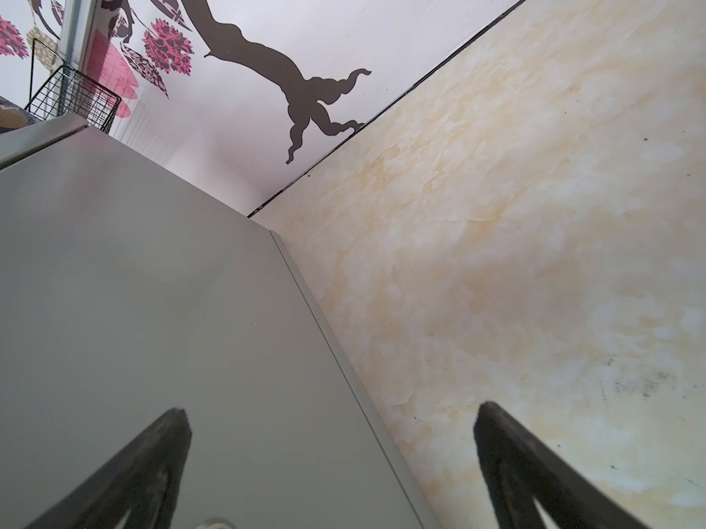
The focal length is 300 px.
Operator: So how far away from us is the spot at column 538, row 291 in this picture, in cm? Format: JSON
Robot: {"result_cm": 24.0}
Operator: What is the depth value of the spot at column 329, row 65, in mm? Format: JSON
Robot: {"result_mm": 490}
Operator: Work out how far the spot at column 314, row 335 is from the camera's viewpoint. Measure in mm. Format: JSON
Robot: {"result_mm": 340}
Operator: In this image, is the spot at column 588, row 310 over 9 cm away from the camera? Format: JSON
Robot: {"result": true}
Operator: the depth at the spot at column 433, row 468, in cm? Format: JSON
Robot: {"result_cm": 24.2}
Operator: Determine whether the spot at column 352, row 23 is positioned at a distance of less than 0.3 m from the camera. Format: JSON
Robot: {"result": false}
